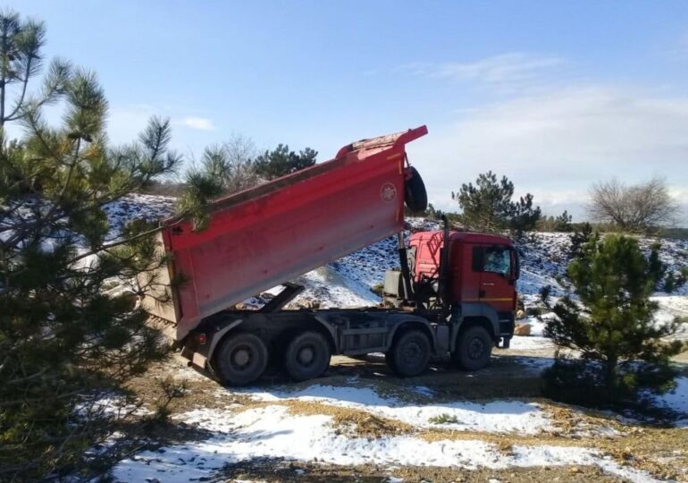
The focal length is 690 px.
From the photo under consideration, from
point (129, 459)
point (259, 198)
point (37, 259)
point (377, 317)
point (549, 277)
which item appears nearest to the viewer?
point (37, 259)

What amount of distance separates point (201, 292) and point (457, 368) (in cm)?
581

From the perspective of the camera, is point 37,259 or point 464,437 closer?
point 37,259

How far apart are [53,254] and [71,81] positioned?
1.15 m

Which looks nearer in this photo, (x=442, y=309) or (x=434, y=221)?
(x=442, y=309)

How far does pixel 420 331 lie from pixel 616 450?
5.23m

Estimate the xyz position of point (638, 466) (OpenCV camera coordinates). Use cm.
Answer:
(312, 238, 731)

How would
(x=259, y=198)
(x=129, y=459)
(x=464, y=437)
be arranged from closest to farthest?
(x=129, y=459)
(x=464, y=437)
(x=259, y=198)

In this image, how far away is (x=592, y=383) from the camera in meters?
10.9

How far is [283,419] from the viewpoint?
8.48m

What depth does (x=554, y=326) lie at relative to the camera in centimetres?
1138

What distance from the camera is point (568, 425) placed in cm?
922

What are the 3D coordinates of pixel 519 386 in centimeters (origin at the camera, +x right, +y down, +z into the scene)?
(306, 253, 1202)

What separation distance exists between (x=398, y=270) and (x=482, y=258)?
1.69 metres

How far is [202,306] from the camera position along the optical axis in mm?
10266

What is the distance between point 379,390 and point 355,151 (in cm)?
440

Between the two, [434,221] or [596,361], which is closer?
[596,361]

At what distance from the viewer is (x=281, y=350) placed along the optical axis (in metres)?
11.4

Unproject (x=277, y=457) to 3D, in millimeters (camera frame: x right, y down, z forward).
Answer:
(-697, 2260, 7227)

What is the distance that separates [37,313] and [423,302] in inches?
386

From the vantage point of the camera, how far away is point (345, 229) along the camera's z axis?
11.6 m

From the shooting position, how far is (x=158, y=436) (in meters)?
7.49

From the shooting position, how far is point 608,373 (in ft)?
35.8
